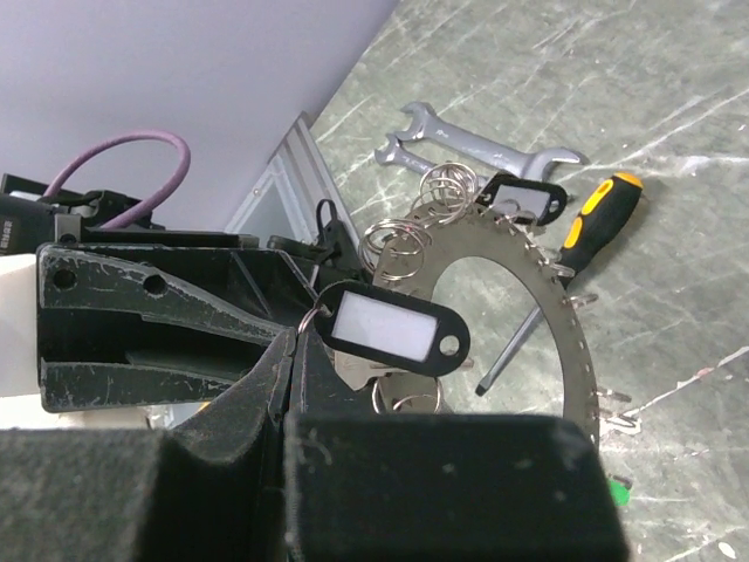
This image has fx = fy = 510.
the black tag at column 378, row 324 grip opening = 26 mm
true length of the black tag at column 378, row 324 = 58 mm
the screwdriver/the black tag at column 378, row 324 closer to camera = The black tag
